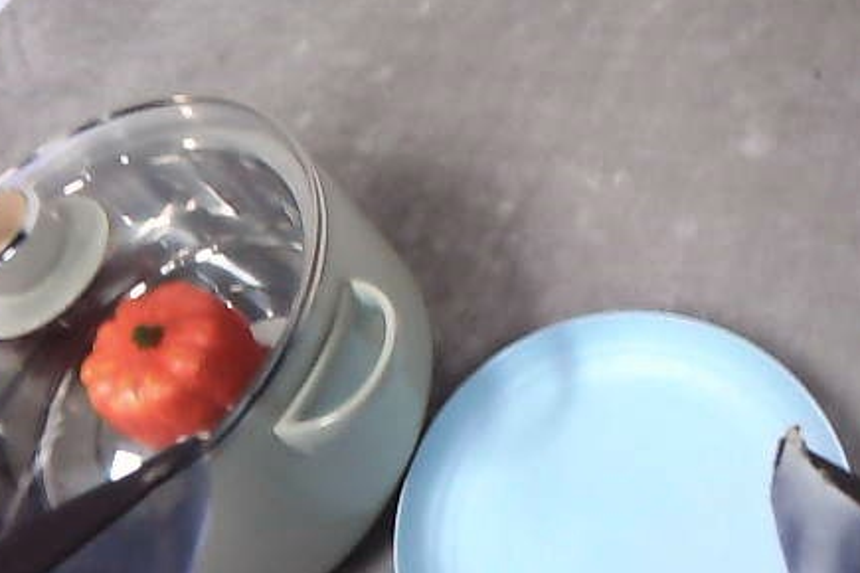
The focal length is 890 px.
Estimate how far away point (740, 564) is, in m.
0.373
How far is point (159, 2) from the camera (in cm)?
78.5
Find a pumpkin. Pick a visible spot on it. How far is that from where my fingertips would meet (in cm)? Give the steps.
Where the fingertips would meet: pixel (491, 461), depth ≈ 13.4 cm
Pumpkin: pixel (165, 364), depth ≈ 40.1 cm
Ahead = object depth - fingertip depth = 40.1 - 13.4 = 26.7 cm
Right of the fingertips ≈ -14.7 cm
Down from the fingertips ≈ 0.8 cm
Total distance = sqrt(ahead^2 + right^2 + down^2) = sqrt(26.7^2 + (-14.7)^2 + 0.8^2) = 30.5 cm
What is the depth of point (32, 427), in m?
0.444
